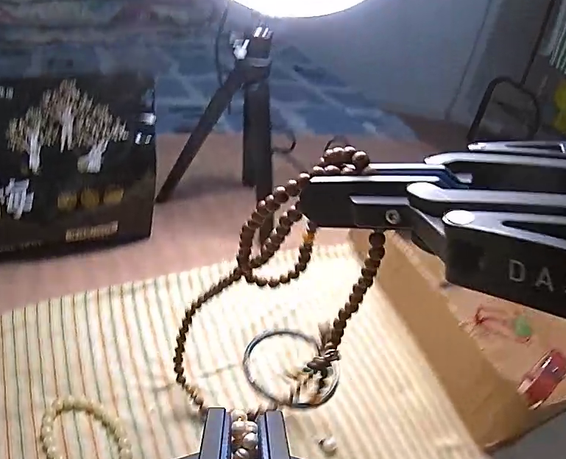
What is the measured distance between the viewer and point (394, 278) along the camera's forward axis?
378 mm

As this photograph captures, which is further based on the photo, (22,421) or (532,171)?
(22,421)

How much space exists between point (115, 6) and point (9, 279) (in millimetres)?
872

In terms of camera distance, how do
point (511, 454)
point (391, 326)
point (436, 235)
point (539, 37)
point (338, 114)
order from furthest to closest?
1. point (539, 37)
2. point (338, 114)
3. point (391, 326)
4. point (511, 454)
5. point (436, 235)

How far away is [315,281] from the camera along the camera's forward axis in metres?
0.398

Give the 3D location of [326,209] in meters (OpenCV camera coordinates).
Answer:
(0.016, -0.008, 0.170)

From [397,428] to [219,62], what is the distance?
900 millimetres

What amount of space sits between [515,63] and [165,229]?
241.5cm

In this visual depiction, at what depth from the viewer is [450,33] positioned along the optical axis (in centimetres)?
192.4

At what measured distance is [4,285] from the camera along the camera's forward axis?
0.310 metres

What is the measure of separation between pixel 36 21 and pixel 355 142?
77.5 cm

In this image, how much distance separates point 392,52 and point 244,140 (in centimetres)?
172.4

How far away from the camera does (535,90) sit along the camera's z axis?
6.795 ft

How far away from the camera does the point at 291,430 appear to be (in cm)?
27.0

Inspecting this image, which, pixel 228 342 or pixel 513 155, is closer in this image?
pixel 513 155

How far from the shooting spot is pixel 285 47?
1.283 metres

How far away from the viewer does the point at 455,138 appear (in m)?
2.001

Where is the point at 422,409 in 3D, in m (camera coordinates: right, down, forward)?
(0.106, 0.129, 0.307)

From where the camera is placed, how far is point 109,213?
0.362 metres

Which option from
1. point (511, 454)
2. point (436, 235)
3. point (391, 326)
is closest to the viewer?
point (436, 235)

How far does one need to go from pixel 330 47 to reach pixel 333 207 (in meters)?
1.781

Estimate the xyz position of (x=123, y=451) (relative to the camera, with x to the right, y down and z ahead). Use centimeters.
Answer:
(-9.2, 12.6, 22.7)

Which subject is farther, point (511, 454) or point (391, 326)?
point (391, 326)
